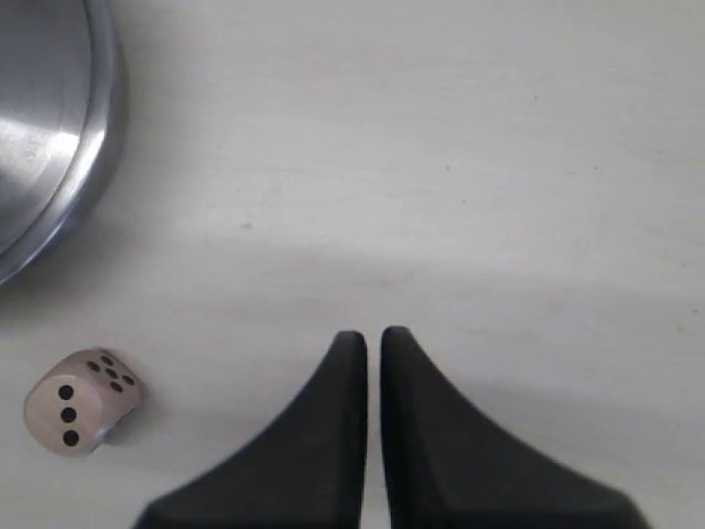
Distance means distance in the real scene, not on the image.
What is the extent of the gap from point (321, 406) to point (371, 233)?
144 millimetres

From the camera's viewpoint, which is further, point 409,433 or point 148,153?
point 148,153

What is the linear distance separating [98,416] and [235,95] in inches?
5.22

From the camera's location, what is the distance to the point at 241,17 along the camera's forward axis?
0.225 metres

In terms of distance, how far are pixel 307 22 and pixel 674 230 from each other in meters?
0.173

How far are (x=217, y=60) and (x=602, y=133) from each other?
16.1 cm

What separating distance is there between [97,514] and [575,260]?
219mm

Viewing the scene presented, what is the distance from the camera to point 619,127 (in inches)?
8.86

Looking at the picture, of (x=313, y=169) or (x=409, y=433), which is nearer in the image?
(x=409, y=433)

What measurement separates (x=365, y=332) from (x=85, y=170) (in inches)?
4.68

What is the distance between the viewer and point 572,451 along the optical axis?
221mm

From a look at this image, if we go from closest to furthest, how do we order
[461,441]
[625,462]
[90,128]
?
[461,441]
[90,128]
[625,462]

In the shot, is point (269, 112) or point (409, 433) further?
point (269, 112)

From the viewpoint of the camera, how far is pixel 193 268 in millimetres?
223

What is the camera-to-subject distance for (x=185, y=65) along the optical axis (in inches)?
8.84

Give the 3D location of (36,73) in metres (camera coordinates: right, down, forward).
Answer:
(-0.128, -0.069, 0.223)

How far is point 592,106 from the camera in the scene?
225 mm

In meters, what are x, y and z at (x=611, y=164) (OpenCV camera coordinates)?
(0.107, -0.032, 0.225)

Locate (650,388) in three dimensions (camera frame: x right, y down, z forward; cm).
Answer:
(12.1, 5.9, 22.2)

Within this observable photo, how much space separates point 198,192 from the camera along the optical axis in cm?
22.3

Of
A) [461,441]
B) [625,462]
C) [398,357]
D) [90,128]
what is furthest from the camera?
[625,462]

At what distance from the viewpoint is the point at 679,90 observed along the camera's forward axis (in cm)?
22.6

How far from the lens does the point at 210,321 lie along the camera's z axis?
222mm
